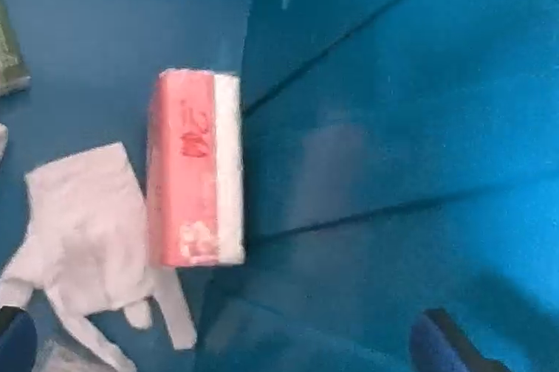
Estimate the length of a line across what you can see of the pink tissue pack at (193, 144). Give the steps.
Real size ≈ 11.5 cm
Edge pixels: (192, 70), (196, 267)
Size in pixels = sqrt((196 - 192)^2 + (267 - 70)^2) = 197 px
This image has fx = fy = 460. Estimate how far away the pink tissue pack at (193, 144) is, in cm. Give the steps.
Distance from the camera = focal length * real size / size in pixels = 460 * 11.5 / 197 = 26.9 cm
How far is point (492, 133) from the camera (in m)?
0.133
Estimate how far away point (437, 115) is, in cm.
16.0
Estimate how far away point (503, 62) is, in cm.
13.2
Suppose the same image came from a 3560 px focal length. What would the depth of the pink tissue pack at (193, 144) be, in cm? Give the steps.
Distance from the camera = focal length * real size / size in pixels = 3560 * 11.5 / 197 = 207.8 cm
